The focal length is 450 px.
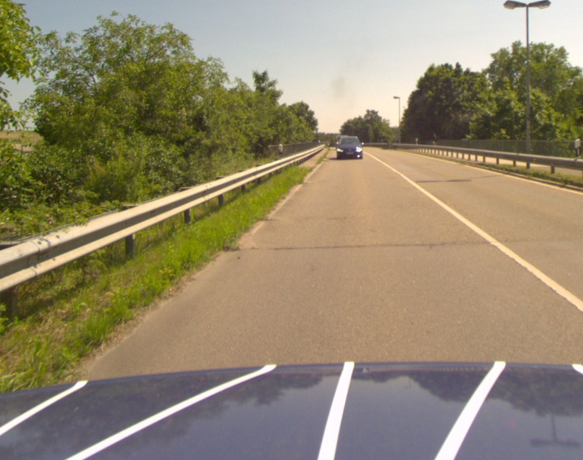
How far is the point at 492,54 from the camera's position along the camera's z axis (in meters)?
67.3

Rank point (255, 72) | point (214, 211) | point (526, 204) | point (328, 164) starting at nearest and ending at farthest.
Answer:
point (526, 204)
point (214, 211)
point (328, 164)
point (255, 72)

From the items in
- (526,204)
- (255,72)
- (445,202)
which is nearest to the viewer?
(526,204)

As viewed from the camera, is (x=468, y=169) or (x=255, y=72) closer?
(x=468, y=169)

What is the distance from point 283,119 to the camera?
2992cm

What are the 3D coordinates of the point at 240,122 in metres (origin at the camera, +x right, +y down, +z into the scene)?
(-2.06, -4.50, 18.55)

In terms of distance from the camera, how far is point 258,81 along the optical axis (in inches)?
1133

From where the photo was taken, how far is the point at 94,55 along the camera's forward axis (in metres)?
16.8

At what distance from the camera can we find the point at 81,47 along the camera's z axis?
62.8ft

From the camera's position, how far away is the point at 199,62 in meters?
19.0

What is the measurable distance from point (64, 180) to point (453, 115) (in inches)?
1923

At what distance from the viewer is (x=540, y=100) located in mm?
34952

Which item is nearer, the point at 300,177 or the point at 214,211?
the point at 214,211

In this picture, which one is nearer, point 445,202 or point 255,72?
point 445,202

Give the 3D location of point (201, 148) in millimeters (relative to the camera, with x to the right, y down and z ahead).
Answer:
(-3004, -2853, 15748)

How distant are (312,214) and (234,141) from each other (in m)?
6.91

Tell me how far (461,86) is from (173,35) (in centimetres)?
4515

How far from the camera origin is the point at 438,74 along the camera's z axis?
56.3 m

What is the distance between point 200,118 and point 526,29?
12642 millimetres

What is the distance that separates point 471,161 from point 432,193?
10213mm

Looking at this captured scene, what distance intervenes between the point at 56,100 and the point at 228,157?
18.6ft

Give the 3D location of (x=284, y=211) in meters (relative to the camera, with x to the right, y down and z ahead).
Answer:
(-0.10, -0.45, 10.31)

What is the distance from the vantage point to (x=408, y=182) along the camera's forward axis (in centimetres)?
1211
